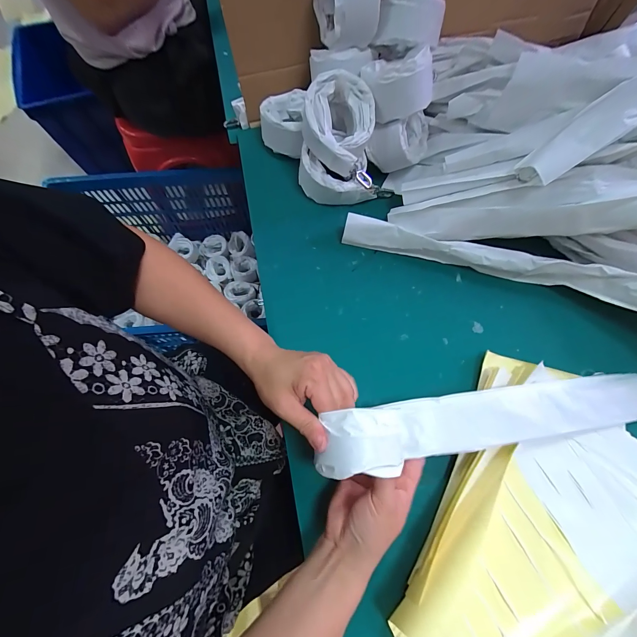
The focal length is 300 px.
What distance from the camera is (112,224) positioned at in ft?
0.95

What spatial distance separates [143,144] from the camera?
0.87m

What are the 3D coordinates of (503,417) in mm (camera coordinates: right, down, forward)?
(201, 108, 328)

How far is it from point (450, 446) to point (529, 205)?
29.6 centimetres

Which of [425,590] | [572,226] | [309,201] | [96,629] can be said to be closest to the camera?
[96,629]

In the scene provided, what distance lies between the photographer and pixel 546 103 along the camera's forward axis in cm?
36.2

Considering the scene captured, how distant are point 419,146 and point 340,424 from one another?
1.379 feet

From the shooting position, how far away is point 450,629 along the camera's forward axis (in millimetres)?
272

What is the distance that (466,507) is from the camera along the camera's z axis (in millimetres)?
309

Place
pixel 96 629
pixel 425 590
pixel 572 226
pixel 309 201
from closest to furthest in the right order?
pixel 96 629 → pixel 425 590 → pixel 572 226 → pixel 309 201

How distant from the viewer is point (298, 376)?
0.907ft

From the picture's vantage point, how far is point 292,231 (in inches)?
17.45

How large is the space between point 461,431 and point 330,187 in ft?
1.12

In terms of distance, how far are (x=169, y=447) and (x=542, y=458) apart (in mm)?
401

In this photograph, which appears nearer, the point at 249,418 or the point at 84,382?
the point at 84,382

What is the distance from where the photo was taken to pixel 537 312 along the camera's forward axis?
0.41 metres

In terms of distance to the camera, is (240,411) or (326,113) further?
(240,411)

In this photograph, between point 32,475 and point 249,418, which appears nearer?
point 32,475

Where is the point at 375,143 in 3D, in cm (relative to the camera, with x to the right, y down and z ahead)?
(7.9, -24.4, 42.0)

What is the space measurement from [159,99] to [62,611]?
0.93m

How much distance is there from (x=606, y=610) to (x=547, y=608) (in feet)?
0.18

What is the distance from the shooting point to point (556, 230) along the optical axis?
36.6 cm

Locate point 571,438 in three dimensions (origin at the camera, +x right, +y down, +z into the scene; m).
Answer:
(0.300, 0.142, 0.357)
